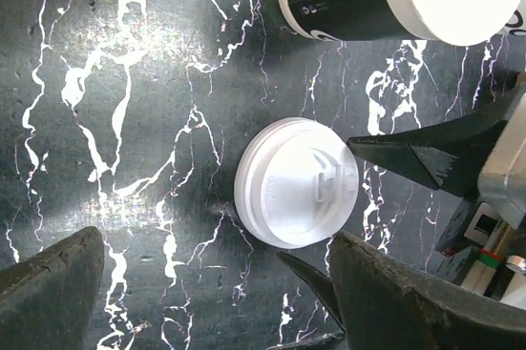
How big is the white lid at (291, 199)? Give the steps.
Actual span ≈ 8.8 cm
Opposite edges: (276, 246), (317, 123)
Span in pixels = √((317 − 276)² + (246 − 123)²) = 130 px
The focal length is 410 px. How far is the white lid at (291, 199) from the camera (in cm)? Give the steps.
Depth = focal length × actual span / span in pixels = 410 × 8.8 / 130 = 27.8 cm
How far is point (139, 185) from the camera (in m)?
0.247
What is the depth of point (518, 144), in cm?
12.2
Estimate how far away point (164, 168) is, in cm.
25.2
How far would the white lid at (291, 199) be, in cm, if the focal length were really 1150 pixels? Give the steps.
Depth = focal length × actual span / span in pixels = 1150 × 8.8 / 130 = 77.8 cm
